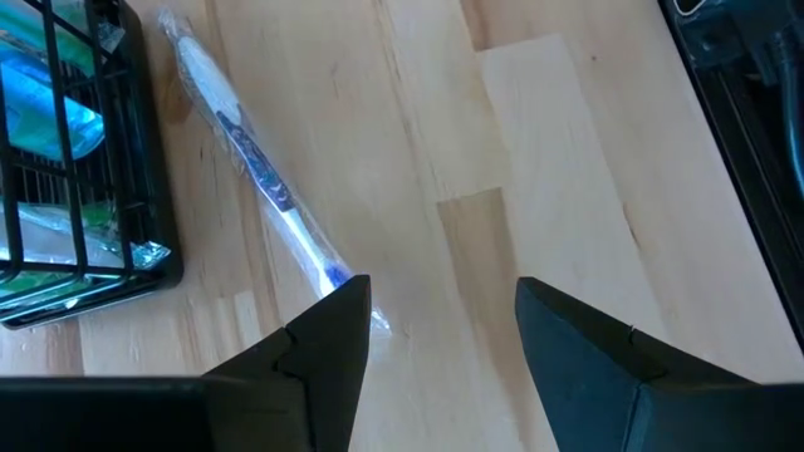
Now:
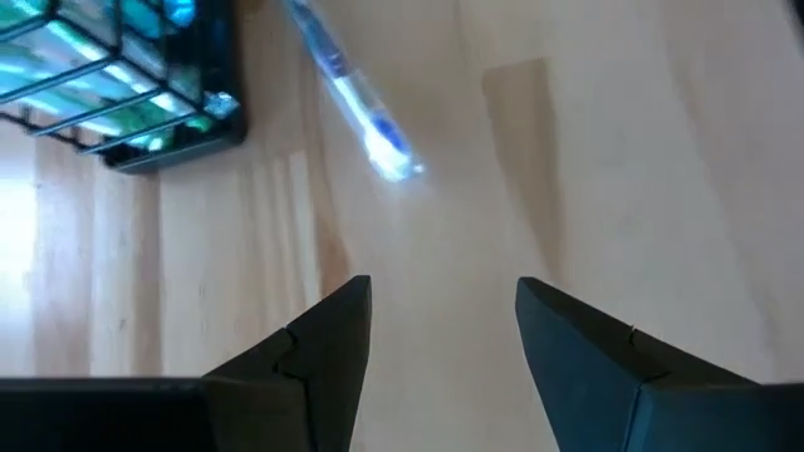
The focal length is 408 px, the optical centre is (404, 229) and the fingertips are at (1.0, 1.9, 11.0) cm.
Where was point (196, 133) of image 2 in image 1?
[123, 285]
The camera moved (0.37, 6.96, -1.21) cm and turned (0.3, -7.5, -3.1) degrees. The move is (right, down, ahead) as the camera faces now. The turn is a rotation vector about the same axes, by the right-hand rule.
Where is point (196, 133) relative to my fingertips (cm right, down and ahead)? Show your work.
Same point in image 1: (123, 285)
Lens distortion: small
Without the rotation = (123, 285) rotated by (-0.3, 7.5, 3.1) degrees = (193, 270)
Parallax in y = 270 − 133 = 137 px
Pixels from centre = 270 − 229 = 41 px
Depth = (focal length × move down − pixels from centre × move ahead) / parallax = (408 × 6.96 − 41 × (-1.21)) / 137 = (2839.68 − (-49.61)) / 137 = 2889.29 / 137 = 21.1 cm
Right of the camera = (x − centre x) × depth / focal length = (196 − 404) × 21.1 / 408 = -10.8 cm
Down from the camera = (y − centre y) × depth / focal length = (133 − 229) × 21.1 / 408 = -5.0 cm
From the fingertips = (right, down, depth) − fingertips = (-10.8, -5.0, 21.1) − (1.0, 1.9, 11.0) = (-11.8, -6.9, 10.1) cm
Would the fingertips close on that exact spot? no
